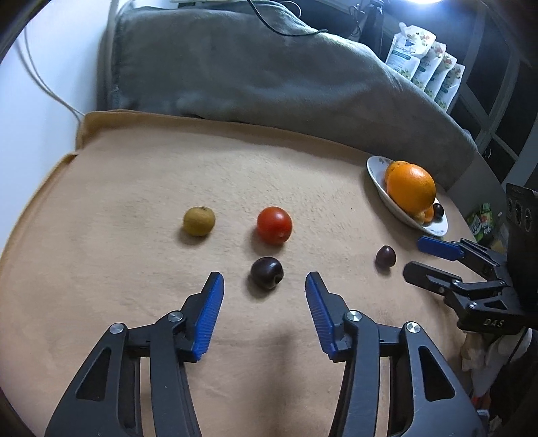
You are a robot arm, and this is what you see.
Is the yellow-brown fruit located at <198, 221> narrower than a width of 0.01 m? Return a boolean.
false
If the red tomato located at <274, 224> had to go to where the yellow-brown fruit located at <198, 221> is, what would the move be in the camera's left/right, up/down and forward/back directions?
0.059 m to the left, 0.003 m up, 0.011 m back
